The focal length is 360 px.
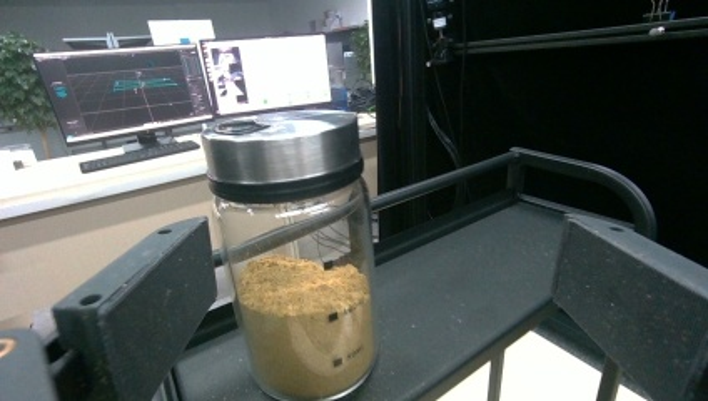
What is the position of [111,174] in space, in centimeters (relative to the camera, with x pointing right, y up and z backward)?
(-85.4, 9.4, -126.9)

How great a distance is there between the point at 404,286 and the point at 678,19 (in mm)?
915

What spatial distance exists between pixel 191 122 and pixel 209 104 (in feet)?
0.414

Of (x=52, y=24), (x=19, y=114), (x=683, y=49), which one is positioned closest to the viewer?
(x=683, y=49)

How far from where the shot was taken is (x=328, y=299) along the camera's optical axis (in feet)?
0.414

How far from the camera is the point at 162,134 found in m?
1.674

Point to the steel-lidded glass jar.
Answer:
[293, 258]

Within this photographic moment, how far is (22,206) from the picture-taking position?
1108 mm

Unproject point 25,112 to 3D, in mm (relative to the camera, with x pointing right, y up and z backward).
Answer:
(-2779, 751, -3055)

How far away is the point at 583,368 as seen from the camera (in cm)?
47.1

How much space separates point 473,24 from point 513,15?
5.83 inches

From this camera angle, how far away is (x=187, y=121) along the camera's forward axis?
166.2 centimetres

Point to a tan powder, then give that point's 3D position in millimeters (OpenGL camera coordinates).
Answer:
(303,289), at (-17, -30, -123)

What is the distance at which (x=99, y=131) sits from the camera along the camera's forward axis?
1.451 metres

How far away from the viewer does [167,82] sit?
5.186 feet

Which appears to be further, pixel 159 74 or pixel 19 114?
pixel 19 114

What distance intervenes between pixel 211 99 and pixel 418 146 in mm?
1003

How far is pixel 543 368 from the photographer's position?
0.477 metres

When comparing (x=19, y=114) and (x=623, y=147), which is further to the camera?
(x=19, y=114)
